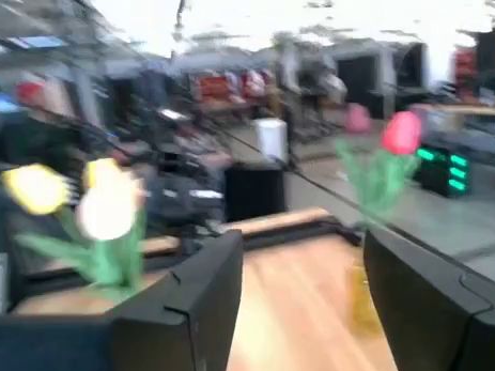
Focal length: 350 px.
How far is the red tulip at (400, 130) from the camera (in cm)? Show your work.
Actual size ≈ 4.7 cm
Edges: (400, 112), (400, 154)
Size in pixels = 154 - 112 = 42 px
Distance = focal length × actual size / size in pixels = 350 × 4.7 / 42 = 39.2 cm
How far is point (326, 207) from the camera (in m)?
3.376
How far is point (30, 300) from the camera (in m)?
0.719
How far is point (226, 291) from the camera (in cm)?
8.3
